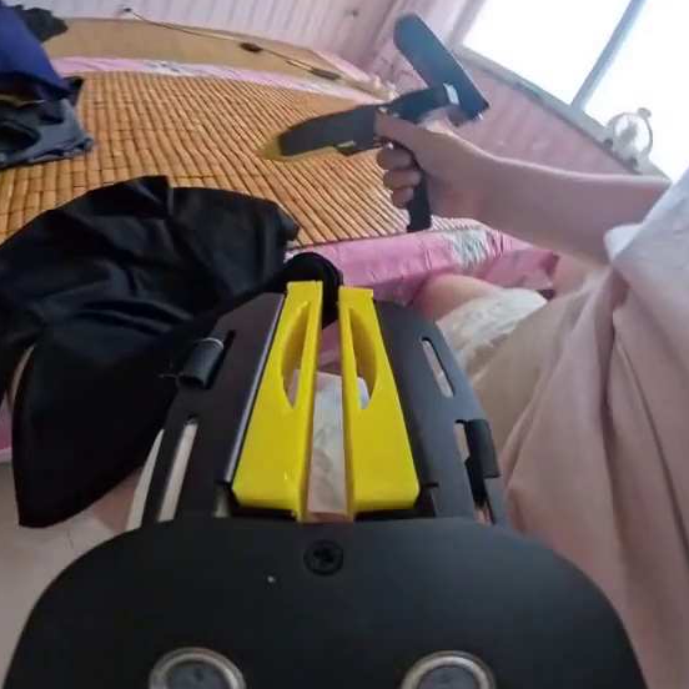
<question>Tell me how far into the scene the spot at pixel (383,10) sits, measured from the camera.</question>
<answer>~72 inches.</answer>
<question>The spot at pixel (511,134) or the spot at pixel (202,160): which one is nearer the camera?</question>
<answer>The spot at pixel (202,160).</answer>
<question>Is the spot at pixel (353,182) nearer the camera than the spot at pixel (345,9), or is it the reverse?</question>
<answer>The spot at pixel (353,182).</answer>
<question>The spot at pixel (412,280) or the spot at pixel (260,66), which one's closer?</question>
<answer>The spot at pixel (412,280).</answer>
